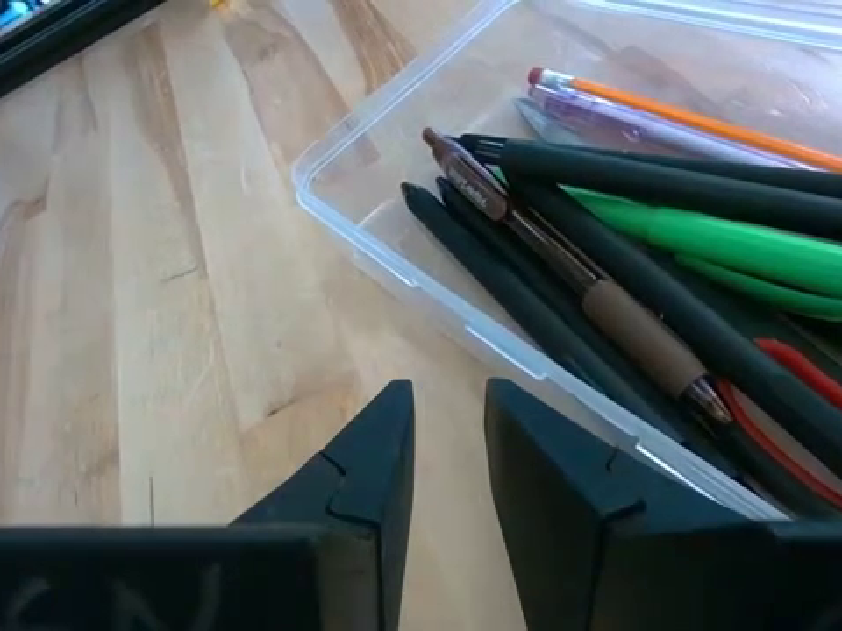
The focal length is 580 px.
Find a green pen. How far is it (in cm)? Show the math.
Location: (760, 255)
Edges: (746, 293), (763, 227)
Size in pixels = √((763 − 746)² + (293 − 227)²) = 68 px
Real size ≈ 1.6 cm
Distance from the camera = focal length × real size / size in pixels = 580 × 1.6 / 68 = 13.6 cm
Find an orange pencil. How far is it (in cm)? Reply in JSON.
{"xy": [690, 120], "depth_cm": 18.1}
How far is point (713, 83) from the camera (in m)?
0.20
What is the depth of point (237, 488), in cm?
17.0
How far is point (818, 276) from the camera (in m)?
0.12
